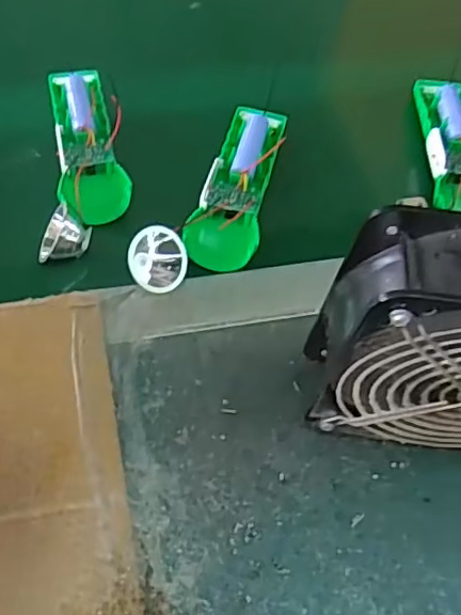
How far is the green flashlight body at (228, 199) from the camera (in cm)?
46.2
